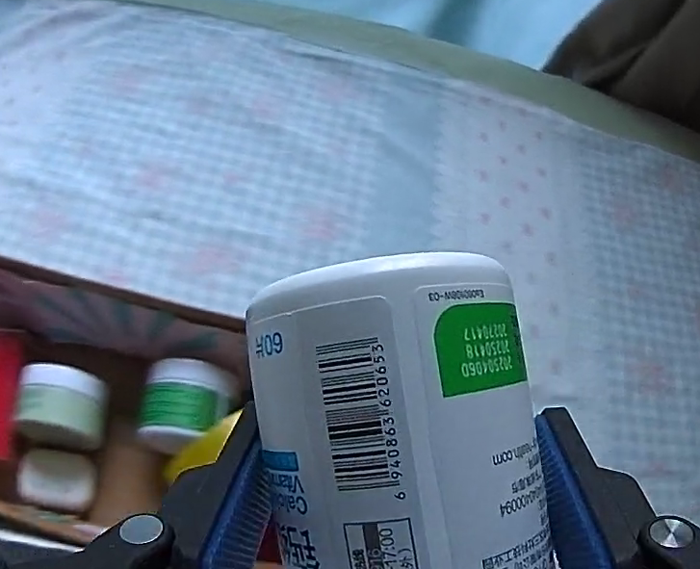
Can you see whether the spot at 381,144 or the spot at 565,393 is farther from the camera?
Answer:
spot at 381,144
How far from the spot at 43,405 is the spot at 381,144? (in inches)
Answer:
18.1
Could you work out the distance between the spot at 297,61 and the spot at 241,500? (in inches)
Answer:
28.2
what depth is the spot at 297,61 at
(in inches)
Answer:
28.8
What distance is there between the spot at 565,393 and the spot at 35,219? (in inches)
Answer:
22.1
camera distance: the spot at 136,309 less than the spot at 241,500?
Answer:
no
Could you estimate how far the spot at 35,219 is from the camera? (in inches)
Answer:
21.5
